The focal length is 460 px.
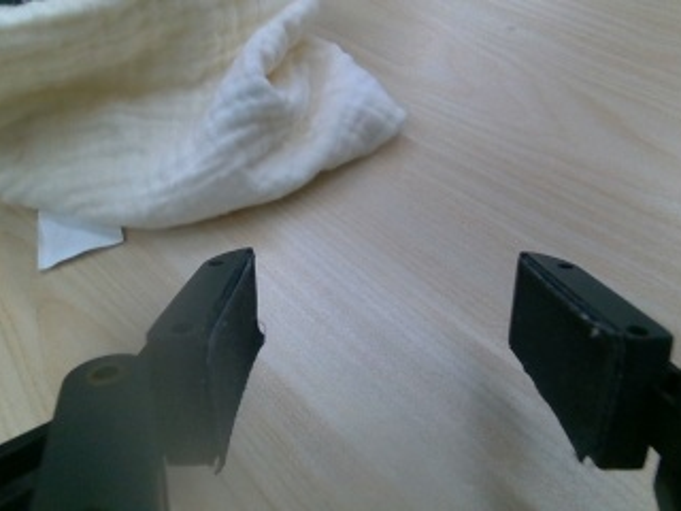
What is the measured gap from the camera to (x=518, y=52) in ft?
0.62

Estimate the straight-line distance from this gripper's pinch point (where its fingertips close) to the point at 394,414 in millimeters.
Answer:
36

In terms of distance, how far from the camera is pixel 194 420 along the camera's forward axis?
0.07 meters

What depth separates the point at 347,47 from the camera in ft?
0.67

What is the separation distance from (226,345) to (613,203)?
0.429ft

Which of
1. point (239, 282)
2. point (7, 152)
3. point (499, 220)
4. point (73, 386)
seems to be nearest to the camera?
point (73, 386)

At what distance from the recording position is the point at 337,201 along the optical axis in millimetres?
159

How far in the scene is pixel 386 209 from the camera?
0.507 ft

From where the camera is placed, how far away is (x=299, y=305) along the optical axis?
0.14 metres

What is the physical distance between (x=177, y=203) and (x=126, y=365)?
103 millimetres

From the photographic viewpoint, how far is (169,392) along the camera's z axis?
68 millimetres

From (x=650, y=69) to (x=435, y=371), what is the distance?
0.15 m

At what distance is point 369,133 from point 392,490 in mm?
119

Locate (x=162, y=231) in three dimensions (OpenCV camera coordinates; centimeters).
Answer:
(-6.1, -0.8, 16.0)

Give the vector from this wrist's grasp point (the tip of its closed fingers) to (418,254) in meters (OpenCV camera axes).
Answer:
(0.015, -0.007, 0.032)

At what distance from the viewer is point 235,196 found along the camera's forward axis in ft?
0.53

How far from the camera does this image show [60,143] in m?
0.17

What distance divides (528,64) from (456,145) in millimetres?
54

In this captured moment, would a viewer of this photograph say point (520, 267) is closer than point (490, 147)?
Yes

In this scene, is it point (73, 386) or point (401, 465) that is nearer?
point (73, 386)

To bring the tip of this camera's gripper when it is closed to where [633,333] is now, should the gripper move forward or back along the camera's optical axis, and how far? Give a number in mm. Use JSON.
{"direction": "back", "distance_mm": 44}

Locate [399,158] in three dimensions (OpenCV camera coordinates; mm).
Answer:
(21, -35, 166)

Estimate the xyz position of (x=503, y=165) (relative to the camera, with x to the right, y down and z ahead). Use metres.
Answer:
(0.056, -0.031, 0.160)

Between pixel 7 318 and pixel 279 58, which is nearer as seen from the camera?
pixel 7 318

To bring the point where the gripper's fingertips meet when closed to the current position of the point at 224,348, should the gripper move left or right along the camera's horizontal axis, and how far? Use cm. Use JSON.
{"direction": "left", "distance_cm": 2.9}

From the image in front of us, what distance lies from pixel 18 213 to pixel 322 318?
0.12 meters

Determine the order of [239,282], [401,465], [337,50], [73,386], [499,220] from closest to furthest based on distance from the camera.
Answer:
[73,386], [239,282], [401,465], [499,220], [337,50]
